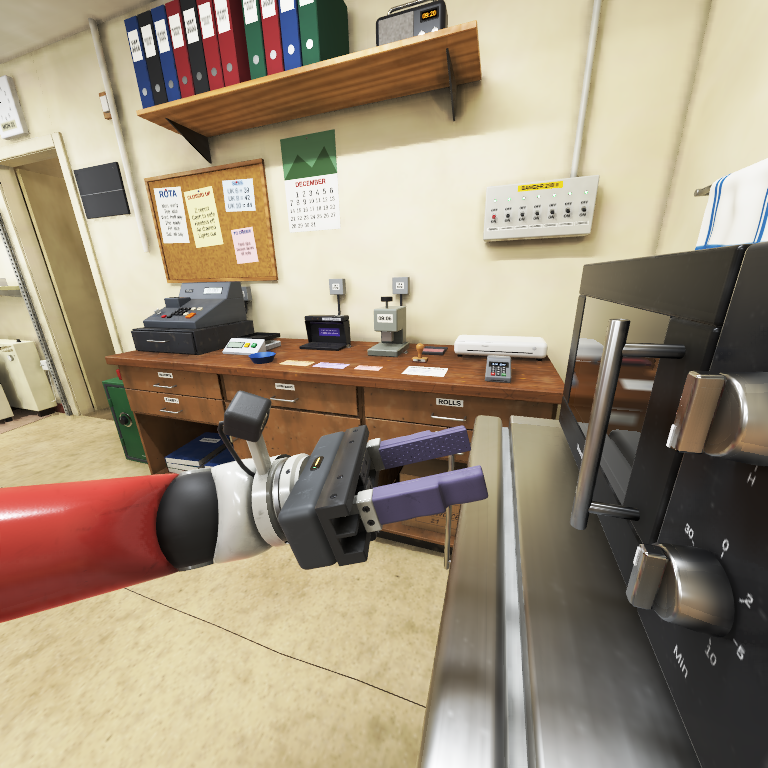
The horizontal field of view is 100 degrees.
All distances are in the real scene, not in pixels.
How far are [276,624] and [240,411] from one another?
1220mm

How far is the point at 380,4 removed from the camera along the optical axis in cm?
129.7

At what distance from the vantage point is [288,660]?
3.229 feet

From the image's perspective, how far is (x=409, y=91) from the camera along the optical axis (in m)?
1.331

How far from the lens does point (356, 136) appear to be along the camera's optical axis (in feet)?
4.831

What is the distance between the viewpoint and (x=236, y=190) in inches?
68.13

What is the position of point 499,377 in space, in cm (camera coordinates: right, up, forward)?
(36.8, 2.1, 102.1)

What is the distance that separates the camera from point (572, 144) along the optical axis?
1.237 m

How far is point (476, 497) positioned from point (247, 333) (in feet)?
6.059

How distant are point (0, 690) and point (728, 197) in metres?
2.289

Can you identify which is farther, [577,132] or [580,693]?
[577,132]

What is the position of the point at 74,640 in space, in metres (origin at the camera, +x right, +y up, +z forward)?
(-1.018, -0.844, 1.055)

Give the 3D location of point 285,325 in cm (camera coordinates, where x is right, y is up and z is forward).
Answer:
(-58.5, 34.7, 190.5)

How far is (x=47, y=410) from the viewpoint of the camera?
9.509ft

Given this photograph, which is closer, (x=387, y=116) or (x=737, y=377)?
(x=737, y=377)

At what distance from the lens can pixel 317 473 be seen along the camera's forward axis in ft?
0.769

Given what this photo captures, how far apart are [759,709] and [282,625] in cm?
127.2

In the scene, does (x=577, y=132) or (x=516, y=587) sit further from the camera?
(x=577, y=132)

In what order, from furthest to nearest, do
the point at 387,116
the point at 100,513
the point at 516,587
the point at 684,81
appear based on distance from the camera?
the point at 387,116 → the point at 684,81 → the point at 516,587 → the point at 100,513

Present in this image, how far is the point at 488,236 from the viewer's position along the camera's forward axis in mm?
1353

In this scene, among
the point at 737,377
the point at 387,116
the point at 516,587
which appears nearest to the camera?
the point at 737,377

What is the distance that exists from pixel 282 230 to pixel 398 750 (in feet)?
6.736

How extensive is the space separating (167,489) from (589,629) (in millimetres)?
343
